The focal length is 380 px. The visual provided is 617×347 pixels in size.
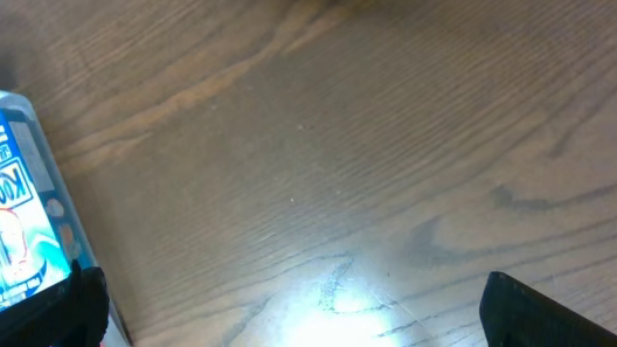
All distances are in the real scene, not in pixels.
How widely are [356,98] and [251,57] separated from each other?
9.8cm

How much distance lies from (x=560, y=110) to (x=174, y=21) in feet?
1.08

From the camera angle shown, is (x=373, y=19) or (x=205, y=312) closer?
(x=373, y=19)

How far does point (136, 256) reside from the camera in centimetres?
35.4

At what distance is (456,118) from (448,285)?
0.14 metres

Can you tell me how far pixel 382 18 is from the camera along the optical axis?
31.0 centimetres

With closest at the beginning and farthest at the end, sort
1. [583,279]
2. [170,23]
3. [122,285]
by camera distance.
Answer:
1. [583,279]
2. [170,23]
3. [122,285]

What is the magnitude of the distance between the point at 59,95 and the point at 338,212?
290mm

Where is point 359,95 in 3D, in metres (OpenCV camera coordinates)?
(0.042, -0.066, 0.317)

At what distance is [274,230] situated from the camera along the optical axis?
0.33m

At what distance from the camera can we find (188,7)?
331mm

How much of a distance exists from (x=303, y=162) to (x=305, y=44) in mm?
101

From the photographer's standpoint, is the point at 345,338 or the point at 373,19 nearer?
the point at 373,19

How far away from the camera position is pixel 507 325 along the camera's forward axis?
0.286ft

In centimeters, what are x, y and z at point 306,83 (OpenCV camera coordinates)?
(-0.2, -7.7, 32.2)

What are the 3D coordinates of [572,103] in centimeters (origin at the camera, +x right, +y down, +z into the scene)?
(20.3, -5.4, 29.7)

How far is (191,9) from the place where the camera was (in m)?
0.33

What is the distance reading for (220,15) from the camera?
32.8 cm

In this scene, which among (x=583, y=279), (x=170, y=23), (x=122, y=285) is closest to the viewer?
(x=583, y=279)

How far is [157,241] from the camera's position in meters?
0.35

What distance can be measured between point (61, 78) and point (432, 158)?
0.35 meters

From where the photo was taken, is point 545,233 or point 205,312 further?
point 205,312

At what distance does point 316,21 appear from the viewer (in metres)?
0.32
